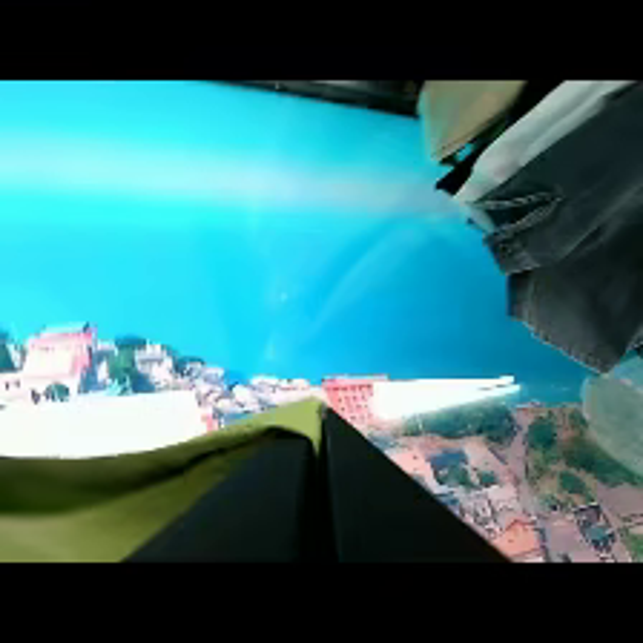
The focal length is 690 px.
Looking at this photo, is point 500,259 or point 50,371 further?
point 500,259

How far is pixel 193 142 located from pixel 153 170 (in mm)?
74

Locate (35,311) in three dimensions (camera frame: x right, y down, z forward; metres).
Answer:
(-0.214, -0.017, 0.560)

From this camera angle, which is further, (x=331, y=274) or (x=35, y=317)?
(x=331, y=274)

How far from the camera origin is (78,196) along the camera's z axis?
2.083ft

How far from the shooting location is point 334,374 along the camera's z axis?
70.0 centimetres

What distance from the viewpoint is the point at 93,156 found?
0.665m

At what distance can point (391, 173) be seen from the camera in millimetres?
917

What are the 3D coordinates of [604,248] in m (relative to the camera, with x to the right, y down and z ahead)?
(0.402, -0.111, 0.911)

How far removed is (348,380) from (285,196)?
8.99 inches

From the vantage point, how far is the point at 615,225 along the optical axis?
2.949 ft

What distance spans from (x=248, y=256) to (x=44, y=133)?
225 millimetres

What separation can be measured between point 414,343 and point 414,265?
115mm

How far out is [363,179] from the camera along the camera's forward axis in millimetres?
877

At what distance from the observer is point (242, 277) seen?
2.282ft

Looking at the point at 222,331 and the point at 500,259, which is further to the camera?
the point at 500,259

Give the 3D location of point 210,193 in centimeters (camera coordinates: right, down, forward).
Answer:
(-9.3, -14.6, 72.5)

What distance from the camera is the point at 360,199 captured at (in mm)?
855

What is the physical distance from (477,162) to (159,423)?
0.557 meters

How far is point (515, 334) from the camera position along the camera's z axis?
0.901 metres

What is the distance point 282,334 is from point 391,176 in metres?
0.337
